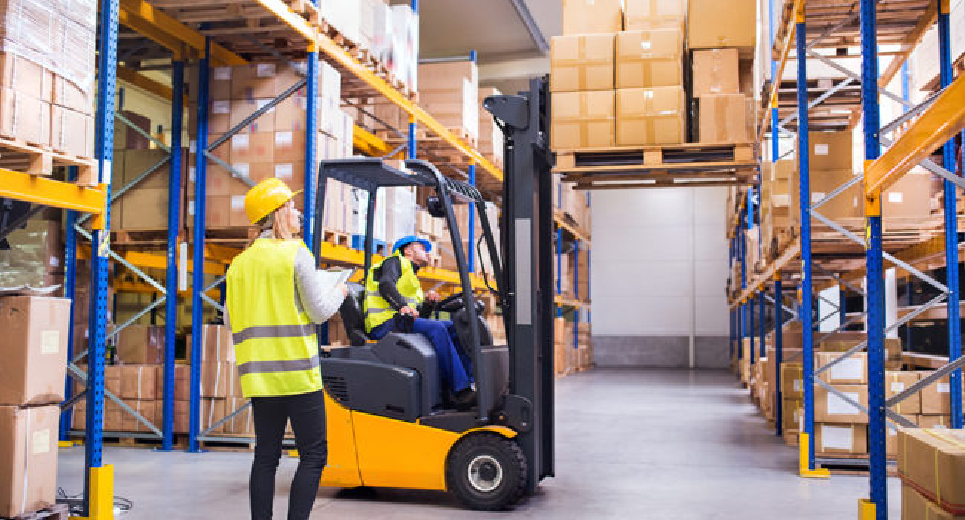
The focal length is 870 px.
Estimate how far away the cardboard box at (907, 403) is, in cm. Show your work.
Opposite edges: (903, 371), (903, 414)
Real size: about 32.7 cm
Apparent size = 414 - 371 = 43 px
Depth = focal length * real size / apparent size = 870 * 32.7 / 43 = 661.6 cm
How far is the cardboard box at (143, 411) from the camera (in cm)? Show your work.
Opposite edges: (120, 415), (156, 415)
Real size: about 31.1 cm
Apparent size = 156 - 120 = 36 px
Depth = focal length * real size / apparent size = 870 * 31.1 / 36 = 751.6 cm
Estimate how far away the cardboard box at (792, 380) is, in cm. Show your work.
Opposite edges: (791, 362), (791, 398)
Real size: about 33.1 cm
Apparent size = 398 - 362 = 36 px
Depth = focal length * real size / apparent size = 870 * 33.1 / 36 = 799.9 cm
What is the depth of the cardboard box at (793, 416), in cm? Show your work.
Opposite edges: (792, 399), (793, 429)
Real size: about 28.4 cm
Apparent size = sqrt((793 - 792)^2 + (429 - 399)^2) = 30 px
Depth = focal length * real size / apparent size = 870 * 28.4 / 30 = 823.6 cm
